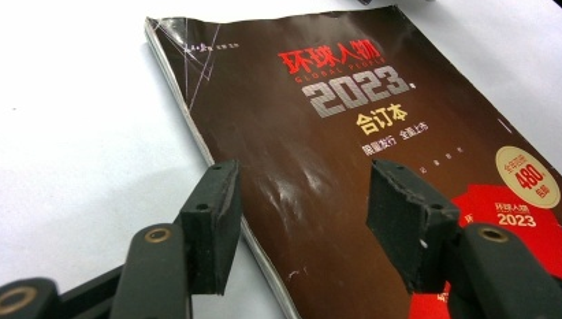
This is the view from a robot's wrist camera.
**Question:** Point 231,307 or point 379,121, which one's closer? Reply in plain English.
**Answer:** Point 231,307, by the look of it.

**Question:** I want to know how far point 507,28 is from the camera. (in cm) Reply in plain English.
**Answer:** Roughly 31.4cm.

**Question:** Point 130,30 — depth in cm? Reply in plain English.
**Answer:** Maybe 16.0cm.

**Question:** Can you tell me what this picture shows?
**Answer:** A dark brown magazine or book with Chinese writing and the number 2023 on its cover lies on a white surface, with two black gripper fingers in front of it.

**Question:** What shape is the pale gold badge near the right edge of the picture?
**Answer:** The pale gold badge is round.

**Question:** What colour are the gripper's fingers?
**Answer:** Black

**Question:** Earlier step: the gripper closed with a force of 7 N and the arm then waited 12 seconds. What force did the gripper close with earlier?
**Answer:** 7 N

